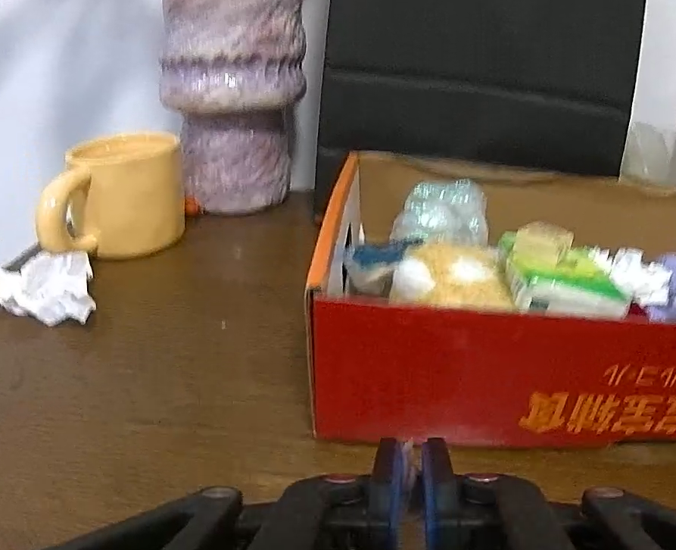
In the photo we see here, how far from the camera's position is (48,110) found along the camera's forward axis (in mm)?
604

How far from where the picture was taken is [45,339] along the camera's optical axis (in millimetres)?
310

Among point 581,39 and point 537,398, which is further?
point 581,39

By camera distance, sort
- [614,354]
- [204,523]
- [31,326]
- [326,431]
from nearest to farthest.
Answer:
[204,523] < [614,354] < [326,431] < [31,326]

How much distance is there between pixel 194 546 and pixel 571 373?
175 mm

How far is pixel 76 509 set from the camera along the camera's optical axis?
19.7 cm

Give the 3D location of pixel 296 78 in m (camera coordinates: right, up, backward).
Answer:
(-0.040, 0.172, -0.476)

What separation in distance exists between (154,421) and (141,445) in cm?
1.6

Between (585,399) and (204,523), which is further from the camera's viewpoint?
(585,399)

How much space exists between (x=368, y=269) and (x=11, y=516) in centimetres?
22.2

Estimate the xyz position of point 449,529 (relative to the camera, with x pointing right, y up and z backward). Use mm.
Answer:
(19, -44, -90)

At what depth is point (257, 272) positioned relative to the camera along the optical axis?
0.398m

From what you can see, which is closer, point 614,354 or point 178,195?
point 614,354

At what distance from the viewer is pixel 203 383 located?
0.912 feet

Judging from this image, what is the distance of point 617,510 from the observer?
3.13 inches

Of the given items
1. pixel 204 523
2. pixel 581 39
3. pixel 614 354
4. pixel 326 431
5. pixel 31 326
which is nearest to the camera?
pixel 204 523

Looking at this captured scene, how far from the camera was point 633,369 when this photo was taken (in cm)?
20.4

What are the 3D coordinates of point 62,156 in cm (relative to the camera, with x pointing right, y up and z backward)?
(-34.1, 14.7, -62.6)

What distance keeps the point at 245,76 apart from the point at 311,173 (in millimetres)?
161

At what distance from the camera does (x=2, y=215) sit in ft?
2.202

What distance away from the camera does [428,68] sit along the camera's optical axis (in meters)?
0.431

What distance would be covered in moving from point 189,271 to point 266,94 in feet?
0.538

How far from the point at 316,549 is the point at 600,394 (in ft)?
0.577
